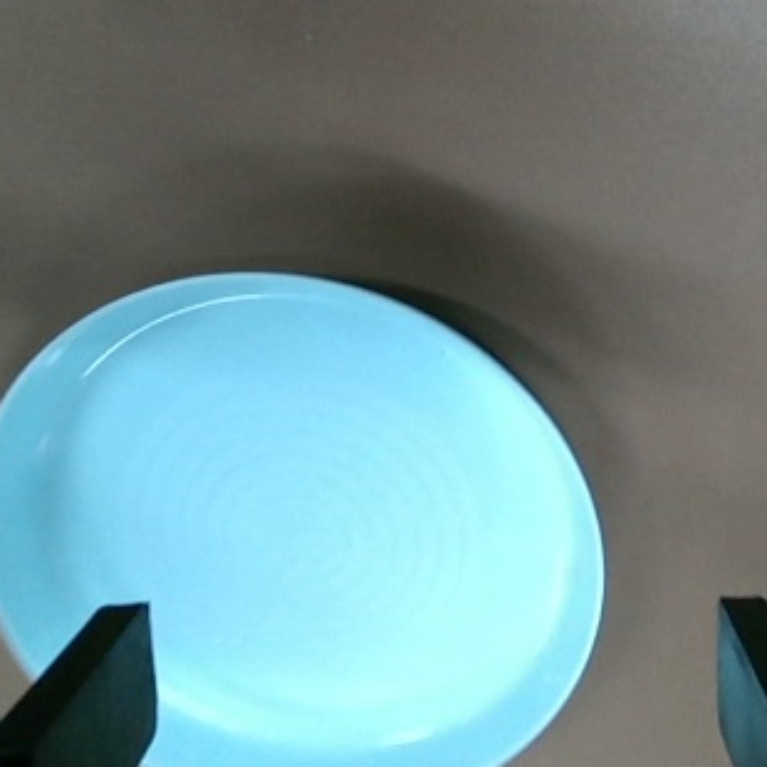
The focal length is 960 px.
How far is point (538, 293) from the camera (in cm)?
26.2
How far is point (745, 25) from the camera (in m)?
0.236
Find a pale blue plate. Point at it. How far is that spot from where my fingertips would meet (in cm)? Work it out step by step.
Where the fingertips would meet: pixel (435, 617), depth: about 16.4 cm
Pale blue plate: pixel (347, 513), depth: about 28.6 cm
Ahead = object depth - fingertip depth = 28.6 - 16.4 = 12.2 cm
Right of the fingertips: about -3.4 cm
Down from the fingertips: about 1.3 cm
Straight-line distance = sqrt(ahead^2 + right^2 + down^2) = sqrt(12.2^2 + (-3.4)^2 + 1.3^2) = 12.7 cm
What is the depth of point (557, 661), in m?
0.283
